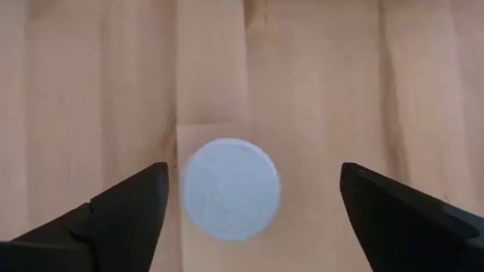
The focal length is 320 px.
How far up or down in the gripper frame must the TCP shift to be aligned with the cap at (231,189)? (in inches)
0.3 down
